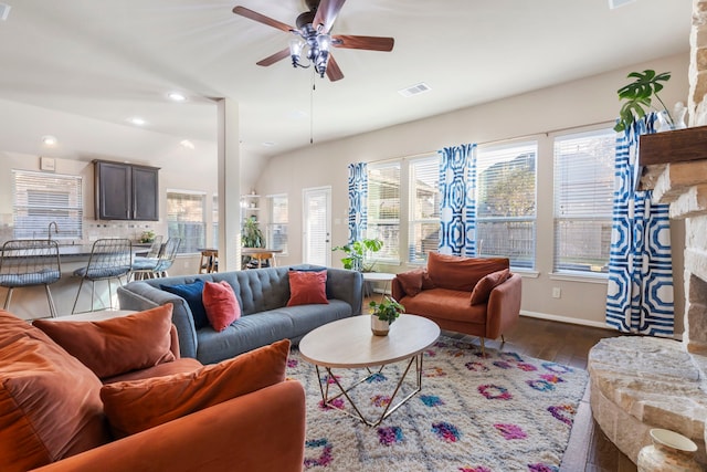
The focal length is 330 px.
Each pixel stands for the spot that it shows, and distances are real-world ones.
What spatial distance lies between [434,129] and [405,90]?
111 centimetres

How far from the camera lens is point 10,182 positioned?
4914 mm

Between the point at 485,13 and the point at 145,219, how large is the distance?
6132mm

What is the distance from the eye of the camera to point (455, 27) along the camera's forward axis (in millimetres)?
2791

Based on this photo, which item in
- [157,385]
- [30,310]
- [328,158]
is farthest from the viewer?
[328,158]

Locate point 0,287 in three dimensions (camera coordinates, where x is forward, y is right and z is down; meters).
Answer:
(3.69, -4.00, 0.59)

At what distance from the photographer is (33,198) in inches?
203

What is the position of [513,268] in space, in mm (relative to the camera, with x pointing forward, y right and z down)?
(4340, 2129, 427)

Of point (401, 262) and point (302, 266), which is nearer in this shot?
point (302, 266)

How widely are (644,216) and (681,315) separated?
41.4 inches

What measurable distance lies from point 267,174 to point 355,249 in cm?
366

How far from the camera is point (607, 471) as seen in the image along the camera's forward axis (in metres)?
1.56

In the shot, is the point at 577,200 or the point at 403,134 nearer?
the point at 577,200

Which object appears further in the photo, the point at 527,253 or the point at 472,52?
the point at 527,253

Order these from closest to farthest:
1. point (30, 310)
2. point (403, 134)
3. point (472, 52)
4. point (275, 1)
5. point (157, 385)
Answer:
point (157, 385), point (275, 1), point (472, 52), point (30, 310), point (403, 134)

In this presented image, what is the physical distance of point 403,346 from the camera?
1.99 meters

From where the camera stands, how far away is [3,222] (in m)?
4.85

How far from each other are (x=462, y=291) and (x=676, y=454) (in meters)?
2.30

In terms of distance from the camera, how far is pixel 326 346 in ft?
6.48

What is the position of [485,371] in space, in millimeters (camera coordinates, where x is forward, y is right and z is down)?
(2576, 1045, 1076)

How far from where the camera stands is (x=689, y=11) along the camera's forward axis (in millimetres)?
2582

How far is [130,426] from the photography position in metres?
0.88

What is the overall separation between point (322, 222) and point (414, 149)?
8.06 feet
